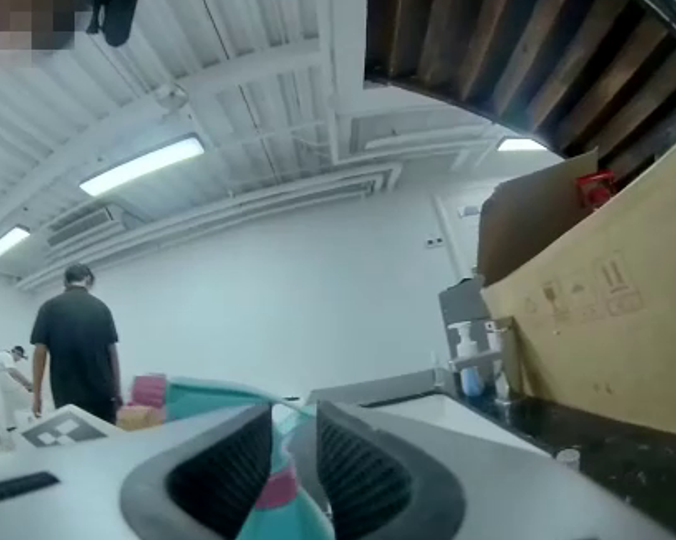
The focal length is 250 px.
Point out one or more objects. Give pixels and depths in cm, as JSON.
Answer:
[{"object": "pink collar", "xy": [275, 491], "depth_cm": 8.7}]

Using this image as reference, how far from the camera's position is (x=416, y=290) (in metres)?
2.572

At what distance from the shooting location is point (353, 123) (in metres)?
2.090

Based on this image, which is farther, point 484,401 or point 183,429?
point 484,401

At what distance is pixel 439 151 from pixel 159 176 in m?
2.904

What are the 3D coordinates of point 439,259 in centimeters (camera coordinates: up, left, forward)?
(11.9, -108.7, 264.4)

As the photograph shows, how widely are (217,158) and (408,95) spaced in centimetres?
177.1

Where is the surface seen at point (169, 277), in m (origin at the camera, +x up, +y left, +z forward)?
(-0.072, 2.006, 2.582)

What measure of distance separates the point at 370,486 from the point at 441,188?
10.342 ft

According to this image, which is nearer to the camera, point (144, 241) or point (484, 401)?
point (484, 401)

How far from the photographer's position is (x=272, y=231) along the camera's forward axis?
8.920 ft

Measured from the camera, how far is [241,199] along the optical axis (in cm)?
239.6

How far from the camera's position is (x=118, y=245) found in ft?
7.810

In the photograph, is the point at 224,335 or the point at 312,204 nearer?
the point at 224,335

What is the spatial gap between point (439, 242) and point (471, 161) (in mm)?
1100

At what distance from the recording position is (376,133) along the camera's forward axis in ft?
7.442

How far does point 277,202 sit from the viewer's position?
2.625 m

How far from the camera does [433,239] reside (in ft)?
8.842
